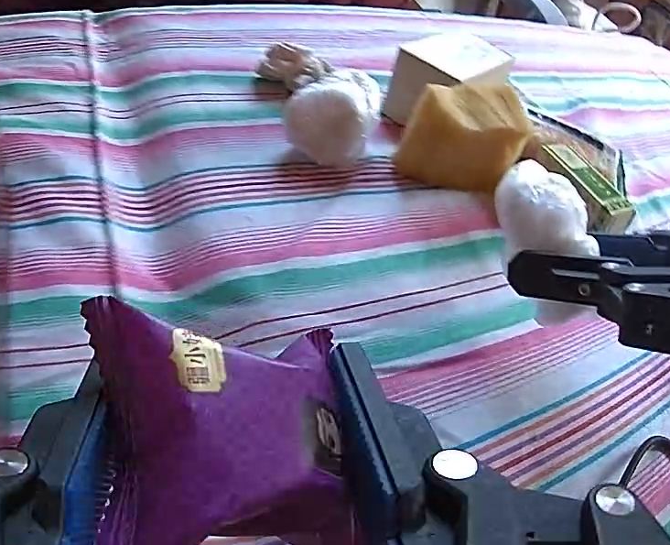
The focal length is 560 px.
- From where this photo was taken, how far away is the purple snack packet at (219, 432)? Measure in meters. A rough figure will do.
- 0.09 meters
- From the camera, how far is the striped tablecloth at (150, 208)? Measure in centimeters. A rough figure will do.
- 27 centimeters
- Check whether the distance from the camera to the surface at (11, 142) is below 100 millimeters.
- nope
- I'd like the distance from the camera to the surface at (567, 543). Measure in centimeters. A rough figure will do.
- 7 centimeters
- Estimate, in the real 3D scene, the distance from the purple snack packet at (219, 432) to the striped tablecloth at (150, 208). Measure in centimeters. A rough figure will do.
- 20 centimeters
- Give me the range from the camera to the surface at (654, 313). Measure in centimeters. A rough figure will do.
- 16 centimeters
